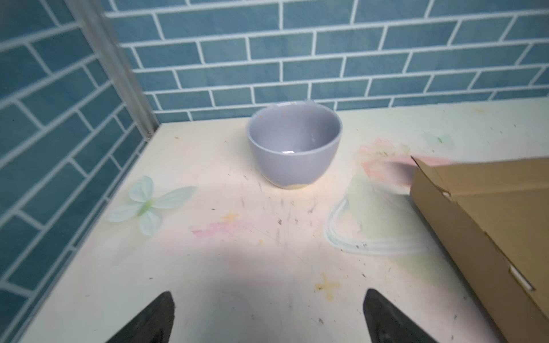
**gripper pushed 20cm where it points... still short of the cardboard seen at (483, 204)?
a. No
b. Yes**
a. No

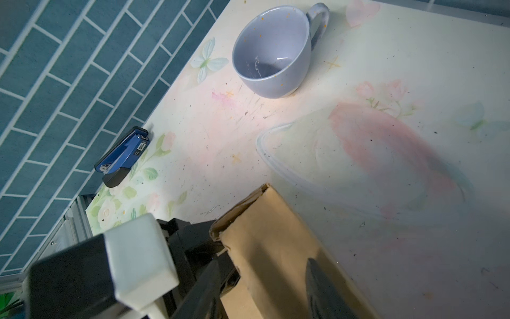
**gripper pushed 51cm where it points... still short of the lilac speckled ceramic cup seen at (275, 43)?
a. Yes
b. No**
b. No

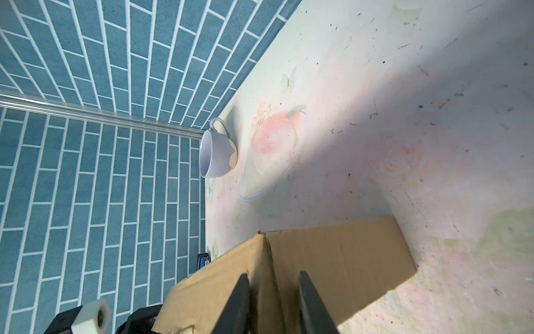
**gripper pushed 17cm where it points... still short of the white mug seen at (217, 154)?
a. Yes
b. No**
a. Yes

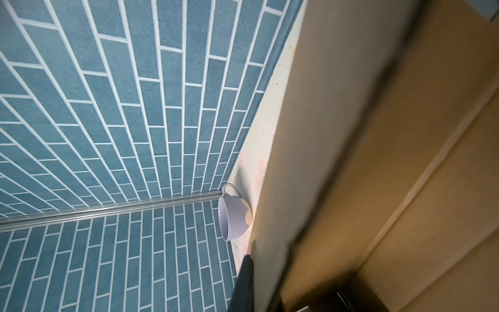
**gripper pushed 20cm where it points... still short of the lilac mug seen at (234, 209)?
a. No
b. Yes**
b. Yes

